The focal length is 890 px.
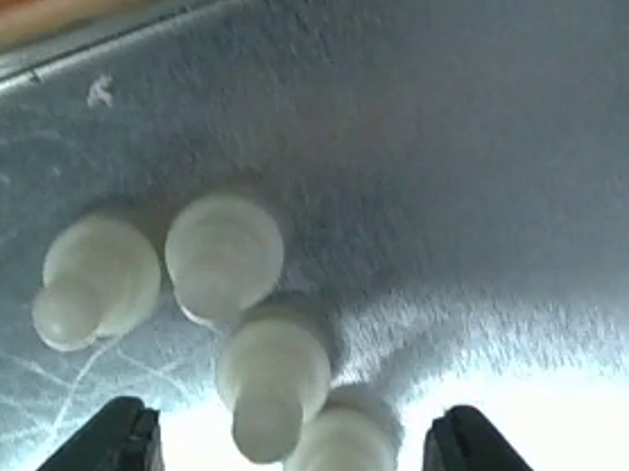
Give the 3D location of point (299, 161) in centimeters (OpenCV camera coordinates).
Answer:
(-0.2, -1.0, 12.1)

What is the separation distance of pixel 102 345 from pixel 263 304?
24 millimetres

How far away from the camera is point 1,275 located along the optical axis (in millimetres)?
125

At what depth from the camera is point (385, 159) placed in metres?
0.121

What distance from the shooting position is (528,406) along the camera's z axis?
128mm

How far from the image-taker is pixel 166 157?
4.77 inches

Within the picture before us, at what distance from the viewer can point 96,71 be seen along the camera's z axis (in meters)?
0.118

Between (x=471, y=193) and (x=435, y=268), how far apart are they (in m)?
0.011

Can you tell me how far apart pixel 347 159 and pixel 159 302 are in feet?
0.108

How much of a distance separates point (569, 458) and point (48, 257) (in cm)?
7.8

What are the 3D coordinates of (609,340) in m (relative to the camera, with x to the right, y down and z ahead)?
(0.041, 0.014, 0.126)

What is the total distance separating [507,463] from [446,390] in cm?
4.8

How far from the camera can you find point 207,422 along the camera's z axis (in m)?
0.129

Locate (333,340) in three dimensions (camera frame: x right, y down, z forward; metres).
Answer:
(0.003, 0.014, 0.126)

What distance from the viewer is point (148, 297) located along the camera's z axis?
121 millimetres

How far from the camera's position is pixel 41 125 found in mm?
120

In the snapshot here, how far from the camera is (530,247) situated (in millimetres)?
123

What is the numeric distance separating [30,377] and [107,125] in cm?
3.8
